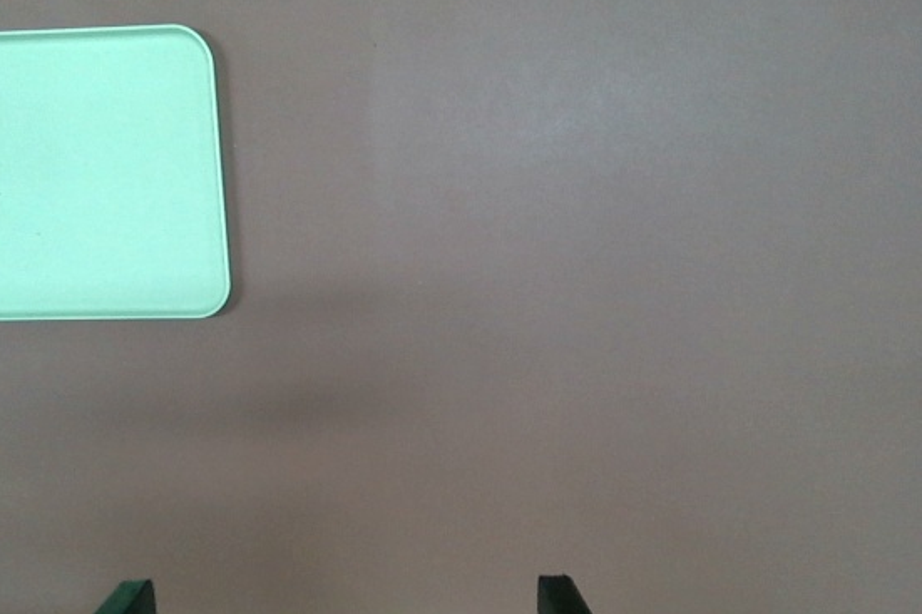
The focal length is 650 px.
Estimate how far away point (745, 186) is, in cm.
57.4
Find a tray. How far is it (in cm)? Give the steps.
Pixel: (37, 173)
Edge pixels: (39, 30), (42, 318)
Size in the image = sqrt((42 - 39)^2 + (318 - 30)^2) = 288 px
Actual size ≈ 26.9 cm
Depth = focal length * actual size / size in the image = 650 * 26.9 / 288 = 60.7 cm
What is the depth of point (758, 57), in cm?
54.8
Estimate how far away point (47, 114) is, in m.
0.60
